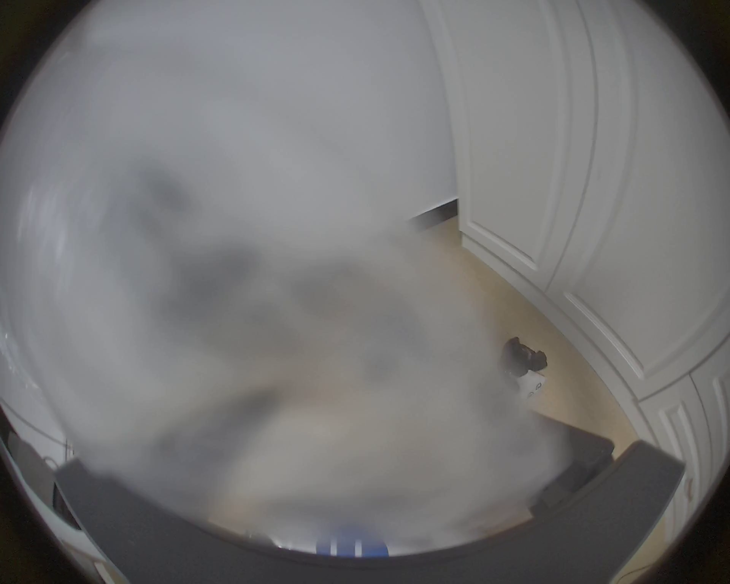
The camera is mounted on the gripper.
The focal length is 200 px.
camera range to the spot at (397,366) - 54 cm.
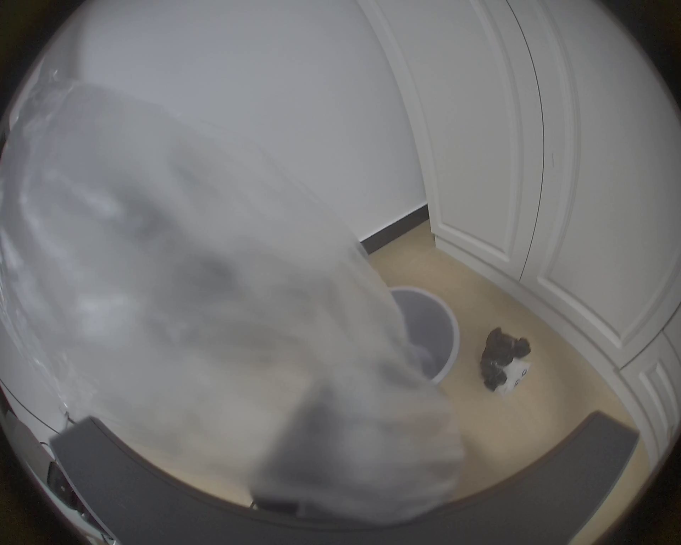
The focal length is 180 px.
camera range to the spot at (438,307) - 33 cm.
